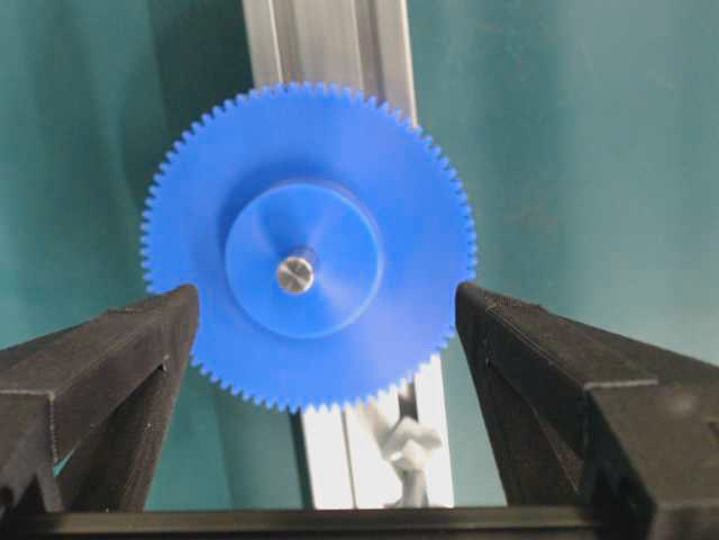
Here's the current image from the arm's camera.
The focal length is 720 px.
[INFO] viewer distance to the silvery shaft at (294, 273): 23 cm
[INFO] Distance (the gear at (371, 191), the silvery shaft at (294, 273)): 4 cm
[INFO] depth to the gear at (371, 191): 25 cm
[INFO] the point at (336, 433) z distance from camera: 30 cm
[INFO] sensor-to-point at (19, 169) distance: 31 cm
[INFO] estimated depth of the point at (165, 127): 31 cm
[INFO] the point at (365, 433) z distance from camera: 30 cm
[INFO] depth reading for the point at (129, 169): 31 cm
